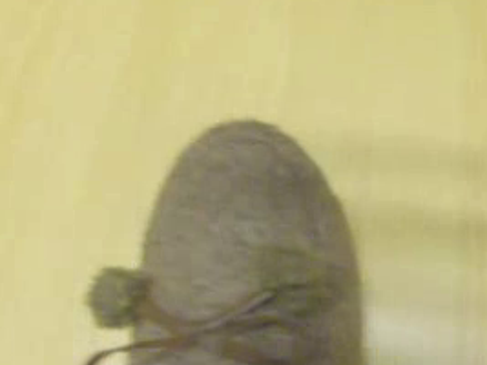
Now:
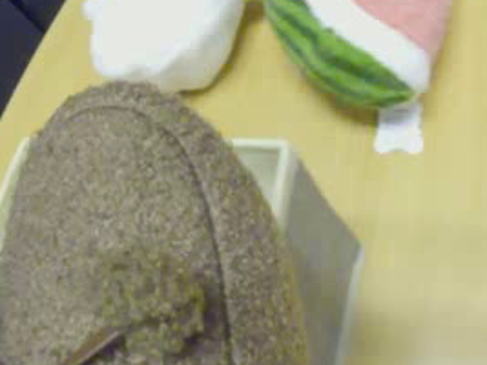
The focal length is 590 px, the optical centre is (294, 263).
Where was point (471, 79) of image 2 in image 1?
out of view
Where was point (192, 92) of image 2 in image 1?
out of view
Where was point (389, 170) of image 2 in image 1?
out of view
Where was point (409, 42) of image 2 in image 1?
out of view
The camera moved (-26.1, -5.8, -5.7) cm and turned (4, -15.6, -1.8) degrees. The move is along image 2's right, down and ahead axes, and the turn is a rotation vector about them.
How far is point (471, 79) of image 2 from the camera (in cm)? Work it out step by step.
In image 1: out of view, so can't triangulate
Depth by eye ≈ 45.8 cm
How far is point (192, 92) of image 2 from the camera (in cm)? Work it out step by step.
In image 1: out of view, so can't triangulate
Depth by eye ≈ 53.3 cm
